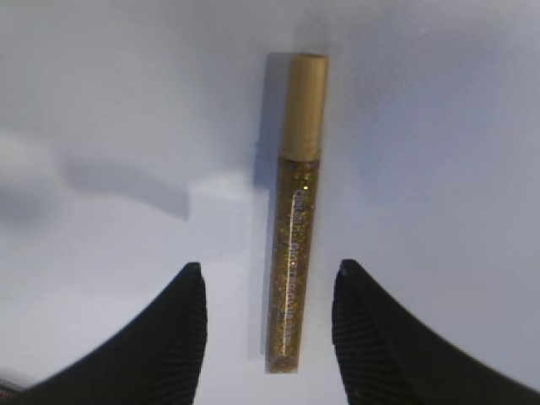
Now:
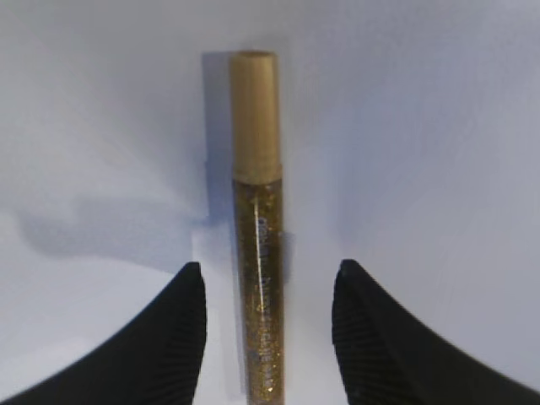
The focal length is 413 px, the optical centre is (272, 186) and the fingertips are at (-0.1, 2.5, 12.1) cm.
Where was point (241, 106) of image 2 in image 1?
[295, 96]
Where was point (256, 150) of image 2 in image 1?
[302, 134]
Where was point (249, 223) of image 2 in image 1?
[288, 194]
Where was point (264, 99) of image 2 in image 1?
[314, 92]
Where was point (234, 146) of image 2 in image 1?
[283, 128]
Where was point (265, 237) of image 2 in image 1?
[300, 208]
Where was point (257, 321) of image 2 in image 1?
[284, 281]
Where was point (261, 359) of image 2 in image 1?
[284, 316]
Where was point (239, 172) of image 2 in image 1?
[285, 150]
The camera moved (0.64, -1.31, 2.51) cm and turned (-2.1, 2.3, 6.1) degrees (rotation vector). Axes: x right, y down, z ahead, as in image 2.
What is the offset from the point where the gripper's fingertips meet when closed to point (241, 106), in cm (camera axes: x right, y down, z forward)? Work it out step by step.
Match in image 1: (295, 96)
Lens distortion: small
Corrected for the turn = (295, 96) rotated by (2.1, -2.3, -6.1) degrees = (268, 79)
Parallax in x = 268 - 241 = 27 px
Pixels from centre = 268 - 272 = -4 px
Depth = (focal length * move right - pixels from centre * move ahead) / parallax = (413 * 0.64 - (-4) * 2.51) / 27 = (264.32 - (-10.04)) / 27 = 274.36 / 27 = 10.2 cm
Right of the camera = (x - centre x) * depth / focal length = (241 - 272) * 10.2 / 413 = -0.8 cm
Down from the camera = (y - centre y) * depth / focal length = (106 - 186) * 10.2 / 413 = -2.0 cm
Offset = (right, down, depth) - fingertips = (-0.8, -2.0, 10.2) - (-0.1, 2.5, 12.1) = (-0.7, -4.5, -1.9) cm
Between the fingers? no
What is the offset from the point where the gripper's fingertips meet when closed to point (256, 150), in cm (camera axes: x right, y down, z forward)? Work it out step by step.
Match in image 1: (302, 134)
Lens distortion: small
Corrected for the turn = (302, 134) rotated by (2.1, -2.3, -6.1) degrees = (279, 117)
Parallax in y = 117 - 150 = -33 px
Pixels from centre = 117 - 186 = -69 px
Depth = (focal length * move down - pixels from centre * move ahead) / parallax = (413 * (-1.31) - (-69) * 2.51) / (-33) = (-541.03 - (-173.19)) / (-33) = -367.84 / (-33) = 11.1 cm
Right of the camera = (x - centre x) * depth / focal length = (256 - 272) * 11.1 / 413 = -0.4 cm
Down from the camera = (y - centre y) * depth / focal length = (150 - 186) * 11.1 / 413 = -1.0 cm
Offset = (right, down, depth) - fingertips = (-0.4, -1.0, 11.1) - (-0.1, 2.5, 12.1) = (-0.3, -3.5, -1.0) cm
Between the fingers? no
